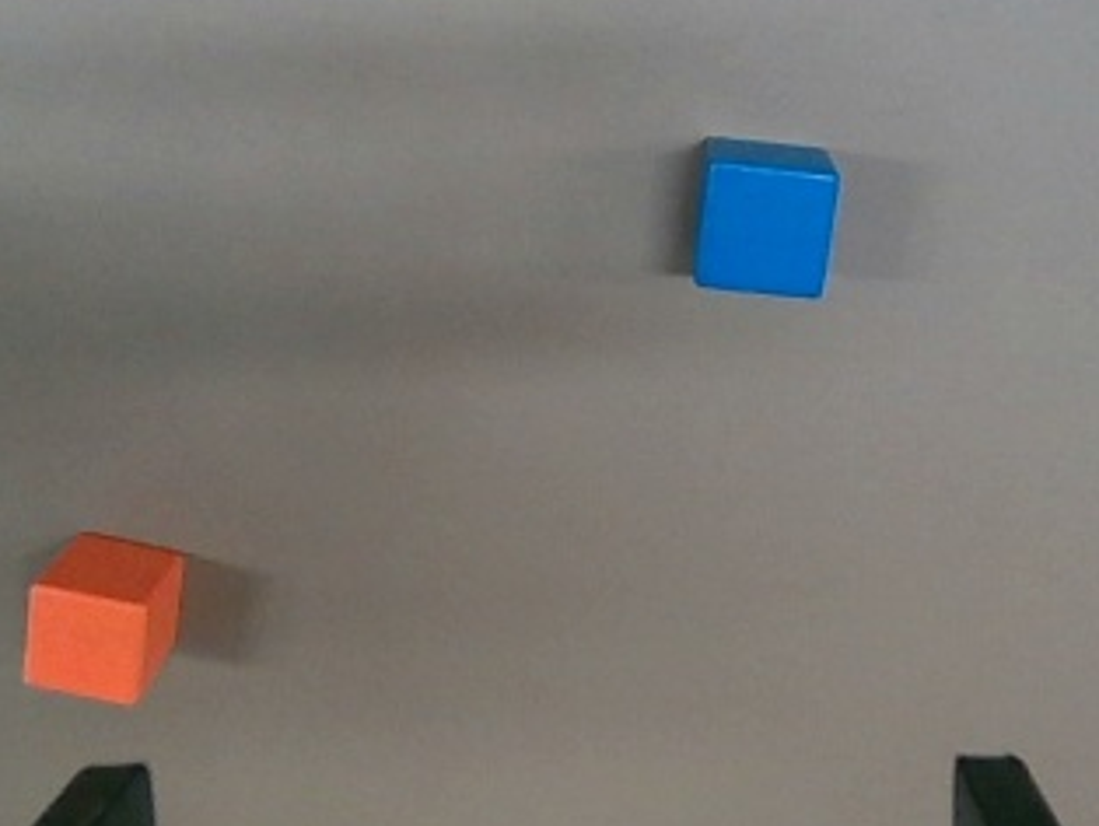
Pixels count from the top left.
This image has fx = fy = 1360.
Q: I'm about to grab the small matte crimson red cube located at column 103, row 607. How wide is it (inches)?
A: 2.4in
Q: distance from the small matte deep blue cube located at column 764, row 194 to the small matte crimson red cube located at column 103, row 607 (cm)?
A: 32.5cm
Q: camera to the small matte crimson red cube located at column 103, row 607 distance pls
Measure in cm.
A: 56.5cm
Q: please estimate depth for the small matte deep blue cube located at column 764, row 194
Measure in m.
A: 0.510m
